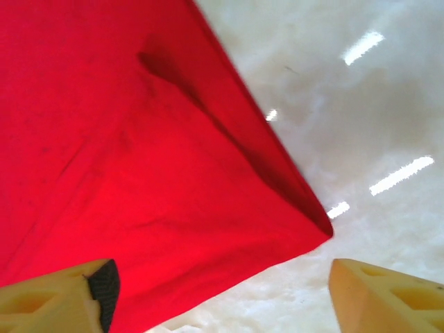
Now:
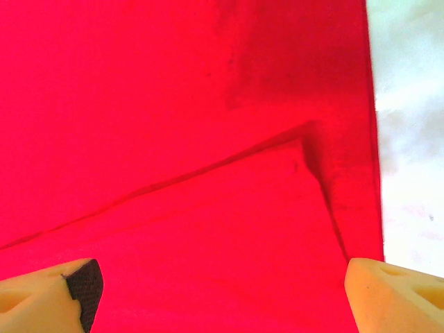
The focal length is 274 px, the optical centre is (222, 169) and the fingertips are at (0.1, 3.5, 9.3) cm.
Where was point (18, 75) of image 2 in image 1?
out of view
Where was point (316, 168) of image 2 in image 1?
[170, 73]
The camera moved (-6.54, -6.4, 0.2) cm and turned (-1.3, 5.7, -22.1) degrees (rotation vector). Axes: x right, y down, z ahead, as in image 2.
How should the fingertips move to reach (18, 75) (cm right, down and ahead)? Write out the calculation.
Same point in image 1: out of view, so can't triangulate
Depth ≈ 18.6 cm
Right of the camera ≈ -14.0 cm
Down from the camera ≈ -6.4 cm
From the fingertips = (right, down, depth) - fingertips = (-14.0, -6.4, 18.6) - (0.1, 3.5, 9.3) = (-14.1, -9.9, 9.3) cm
Would closing now pinch that exact spot? no
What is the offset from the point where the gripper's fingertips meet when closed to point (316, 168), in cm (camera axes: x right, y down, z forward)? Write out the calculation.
Same point in image 1: (170, 73)
Lens distortion: small
With the camera's turn undone = (170, 73) rotated by (1.3, -5.7, 22.1) degrees = (184, 46)
Shift in x = 184 - 316 = -132 px
Pixels from centre = 184 - 222 = -38 px
Depth = (focal length * move right - pixels from centre * move ahead) / shift = (274 * (-6.54) - (-38) * 0.2) / (-132) = (-1791.96 - (-7.6)) / (-132) = -1784.36 / (-132) = 13.5 cm
Right of the camera = (x - centre x) * depth / focal length = (316 - 222) * 13.5 / 274 = 4.6 cm
Down from the camera = (y - centre y) * depth / focal length = (168 - 169) * 13.5 / 274 = 0.0 cm
From the fingertips = (right, down, depth) - fingertips = (4.6, 0.0, 13.5) - (0.1, 3.5, 9.3) = (4.5, -3.5, 4.2) cm
Would closing now pinch that exact spot? no
